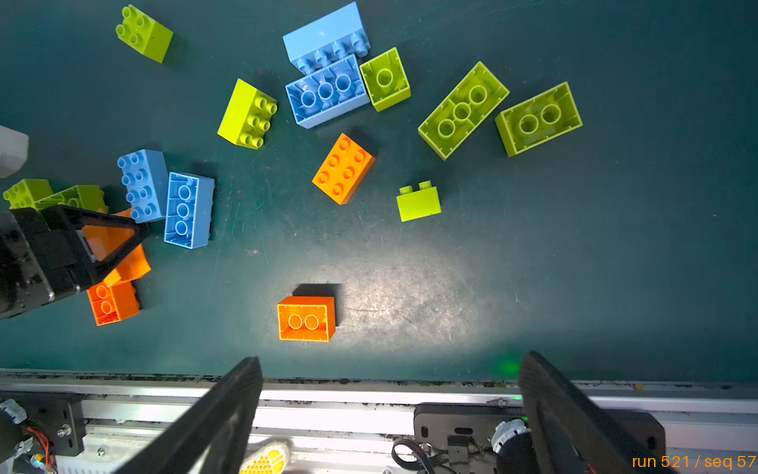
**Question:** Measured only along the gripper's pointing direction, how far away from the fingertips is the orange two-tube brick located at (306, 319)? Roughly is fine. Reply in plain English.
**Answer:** Something like 115 mm.

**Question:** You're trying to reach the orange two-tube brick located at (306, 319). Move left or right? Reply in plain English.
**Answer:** Left.

